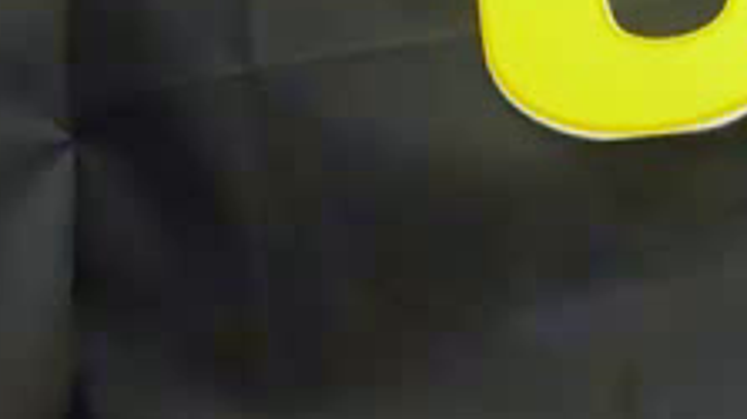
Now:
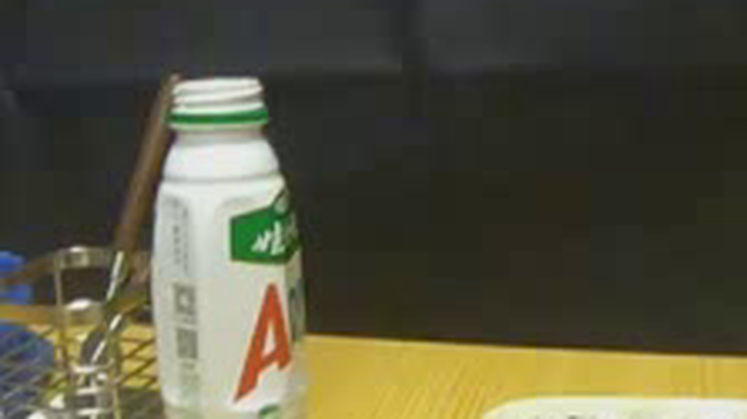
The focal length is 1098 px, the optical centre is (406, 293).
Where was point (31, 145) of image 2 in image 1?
out of view
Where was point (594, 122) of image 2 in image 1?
out of view
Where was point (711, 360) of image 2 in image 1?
out of view
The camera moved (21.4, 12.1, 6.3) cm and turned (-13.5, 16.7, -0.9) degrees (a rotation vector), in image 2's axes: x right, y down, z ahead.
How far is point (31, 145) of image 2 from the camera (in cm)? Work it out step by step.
Same point in image 1: out of view, so can't triangulate
Depth by eye ≈ 75.1 cm
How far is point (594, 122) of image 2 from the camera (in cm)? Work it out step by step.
Same point in image 1: out of view, so can't triangulate
Depth by eye ≈ 63.8 cm
